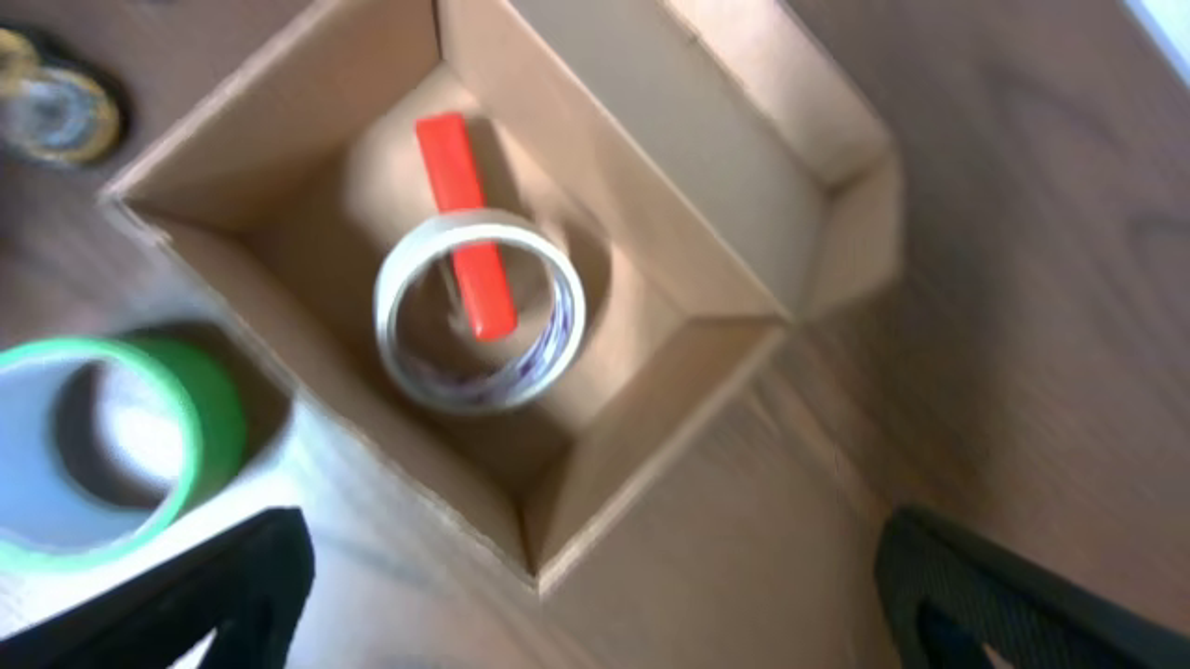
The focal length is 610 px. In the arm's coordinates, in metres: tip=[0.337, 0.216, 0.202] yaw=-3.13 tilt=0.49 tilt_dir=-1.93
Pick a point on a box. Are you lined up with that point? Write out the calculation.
Box: pixel (709, 183)
Spot straight below the gripper: (509, 411)
Offset right in the picture ≈ 0.071 m
Offset up in the picture ≈ 0.096 m
Picture right, in the arm's axes = (cos(yaw), sin(yaw)) = (cos(-3.13), sin(-3.13)) = (-1.000, -0.012)
Picture up, in the arm's axes = (-sin(yaw), cos(yaw)) = (0.012, -1.000)
Move = offset right · picture right + offset up · picture up = 0.071 · (-1.000, -0.012) + 0.096 · (0.012, -1.000) = (-0.070, -0.097) m
Goal = tip + move = (0.337, 0.216) + (-0.070, -0.097) = (0.267, 0.119) m
Length of the move = √((-0.070)² + (-0.097)²) = 0.120 m
Lined up (within 0.02 m)? 0.120 ≥ 0.02, so no
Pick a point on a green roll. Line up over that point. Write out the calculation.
Green roll: pixel (80, 513)
Spot straight below the gripper: (509, 411)
Offset right in the picture ≈ -0.189 m
Offset up in the picture ≈ -0.044 m
Picture right, in the arm's axes = (cos(yaw), sin(yaw)) = (cos(-3.13), sin(-3.13)) = (-1.000, -0.012)
Picture up, in the arm's axes = (-sin(yaw), cos(yaw)) = (0.012, -1.000)
Move = offset right · picture right + offset up · picture up = -0.189 · (-1.000, -0.012) + (-0.044) · (0.012, -1.000) = (0.188, 0.046) m
Goal = tip + move = (0.337, 0.216) + (0.188, 0.046) = (0.525, 0.262) m
Length of the move = √(0.188² + 0.046²) = 0.194 m
Already lined up (within 0.02 m)? 0.194 ≥ 0.02, so no
